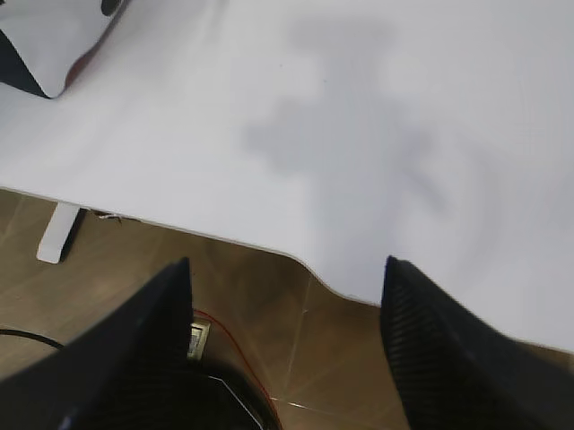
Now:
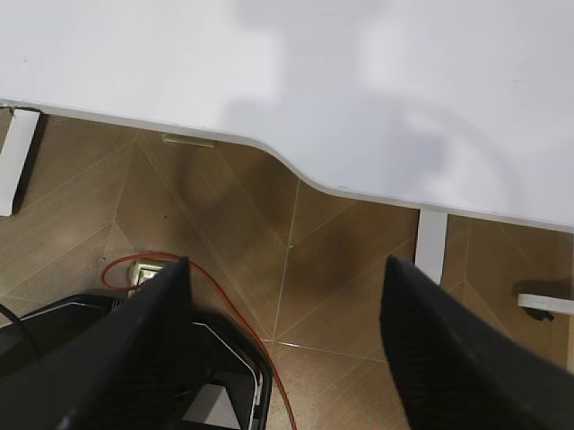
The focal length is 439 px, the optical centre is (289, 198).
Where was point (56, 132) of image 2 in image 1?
hidden
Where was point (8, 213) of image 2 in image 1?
[56, 261]
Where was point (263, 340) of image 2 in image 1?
[273, 399]
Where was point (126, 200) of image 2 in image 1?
[161, 256]
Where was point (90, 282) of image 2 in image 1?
hidden
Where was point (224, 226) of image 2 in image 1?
[246, 287]
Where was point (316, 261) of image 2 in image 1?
[327, 326]
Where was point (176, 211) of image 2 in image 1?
[203, 270]
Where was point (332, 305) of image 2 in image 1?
[340, 371]
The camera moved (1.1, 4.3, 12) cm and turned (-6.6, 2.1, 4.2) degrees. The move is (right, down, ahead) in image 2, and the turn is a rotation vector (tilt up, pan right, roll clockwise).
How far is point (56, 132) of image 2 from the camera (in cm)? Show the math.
In image 1: hidden, so can't triangulate
Estimated depth: about 110.9 cm
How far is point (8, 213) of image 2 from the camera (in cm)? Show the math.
In image 1: (56, 261)
Lens distortion: small
Without the rotation = (56, 261) rotated by (6.6, -2.1, -4.2) degrees = (41, 228)
Shift in x = 41 - 8 = 33 px
Pixels from centre = 41 - 289 = -248 px
Depth = (focal length * move right - pixels from centre * move ahead) / shift = (439 * 1.1 - (-248) * 12) / 33 = (482.9 - (-2976)) / 33 = 3458.9 / 33 = 104.8 cm
